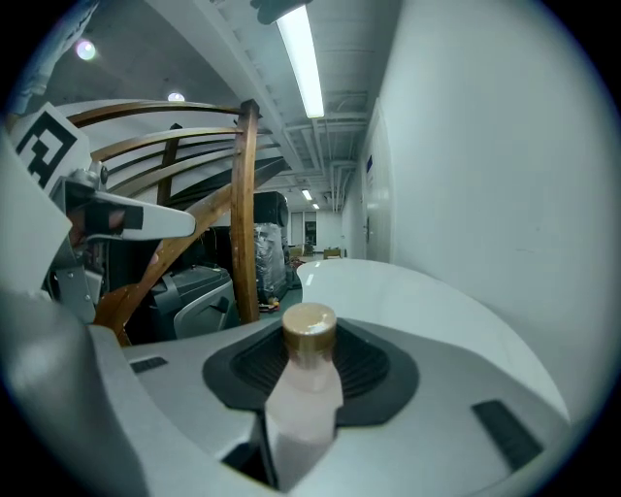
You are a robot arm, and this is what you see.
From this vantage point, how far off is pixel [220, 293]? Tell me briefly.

Looks like 2.6 ft.

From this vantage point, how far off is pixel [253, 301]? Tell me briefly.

Looks like 4.0 ft.

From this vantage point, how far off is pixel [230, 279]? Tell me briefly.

Looks like 2.9 ft.

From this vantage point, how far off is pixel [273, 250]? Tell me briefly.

Looks like 5.5 ft.

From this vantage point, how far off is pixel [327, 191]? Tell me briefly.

Looks like 12.1 ft.

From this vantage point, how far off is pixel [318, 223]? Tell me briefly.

Looks like 14.8 ft.

